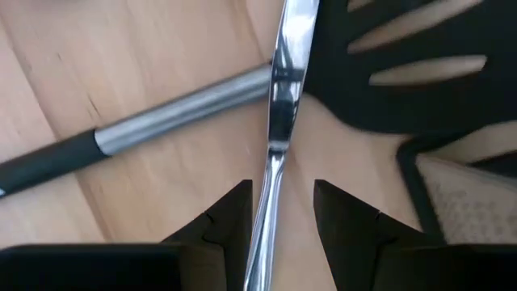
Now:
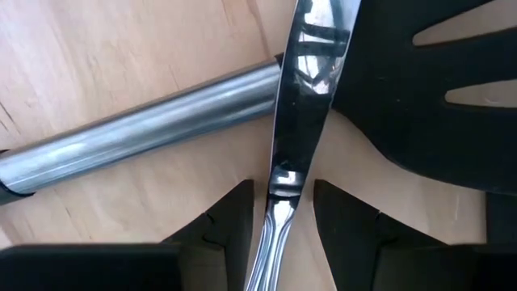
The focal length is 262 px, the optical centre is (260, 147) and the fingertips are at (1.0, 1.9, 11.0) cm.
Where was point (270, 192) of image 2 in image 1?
[269, 147]
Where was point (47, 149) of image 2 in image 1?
[128, 123]
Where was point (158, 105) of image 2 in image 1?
[198, 93]
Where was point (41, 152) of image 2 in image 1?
[124, 125]
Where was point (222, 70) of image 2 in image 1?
[235, 71]
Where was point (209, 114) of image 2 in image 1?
[230, 97]
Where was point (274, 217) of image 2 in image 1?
[271, 165]
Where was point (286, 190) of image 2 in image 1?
[279, 145]
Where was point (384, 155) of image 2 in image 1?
[343, 120]
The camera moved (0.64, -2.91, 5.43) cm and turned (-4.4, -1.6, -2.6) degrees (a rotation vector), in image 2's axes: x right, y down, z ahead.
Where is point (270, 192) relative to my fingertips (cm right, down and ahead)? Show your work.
Match in image 1: (269, 147)
Lens distortion: small
Without the rotation = (269, 147) rotated by (4.4, 1.6, 2.6) degrees = (277, 127)
Parallax in y = 127 - 192 = -65 px
Pixels from centre = 127 - 147 = -20 px
Depth = (focal length * move down - pixels from centre * move ahead) / parallax = (262 * (-2.91) - (-20) * 5.43) / (-65) = (-762.42 - (-108.6)) / (-65) = -653.82 / (-65) = 10.1 cm
Right of the camera = (x - centre x) * depth / focal length = (270 - 260) * 10.1 / 262 = 0.4 cm
Down from the camera = (y - centre y) * depth / focal length = (192 - 147) * 10.1 / 262 = 1.7 cm
From the fingertips = (right, down, depth) - fingertips = (0.4, 1.7, 10.1) - (1.0, 1.9, 11.0) = (-0.6, -0.2, -0.9) cm
Is that point where the fingertips would close? yes
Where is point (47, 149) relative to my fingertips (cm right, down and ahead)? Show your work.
Match in image 1: (128, 123)
Lens distortion: small
Without the rotation = (128, 123) rotated by (4.4, 1.6, 2.6) degrees = (137, 97)
Parallax in x = 137 - 47 = 90 px
Pixels from centre = 137 - 260 = -123 px
Depth = (focal length * move right - pixels from centre * move ahead) / parallax = (262 * 0.64 - (-123) * 5.43) / 90 = (167.68 - (-667.89)) / 90 = 835.57 / 90 = 9.3 cm
Right of the camera ~ -7.7 cm
Down from the camera ~ 0.1 cm
From the fingertips = (right, down, depth) - fingertips = (-7.7, 0.1, 9.3) - (1.0, 1.9, 11.0) = (-8.7, -1.8, -1.7) cm
Is that point where the fingertips would close? no
